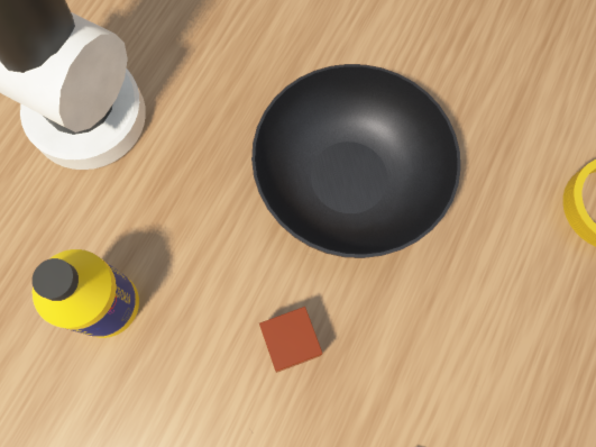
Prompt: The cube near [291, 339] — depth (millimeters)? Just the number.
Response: 502

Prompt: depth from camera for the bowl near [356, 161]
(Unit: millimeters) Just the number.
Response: 591

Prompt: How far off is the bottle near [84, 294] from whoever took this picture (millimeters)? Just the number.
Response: 440

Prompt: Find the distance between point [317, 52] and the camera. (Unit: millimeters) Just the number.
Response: 630

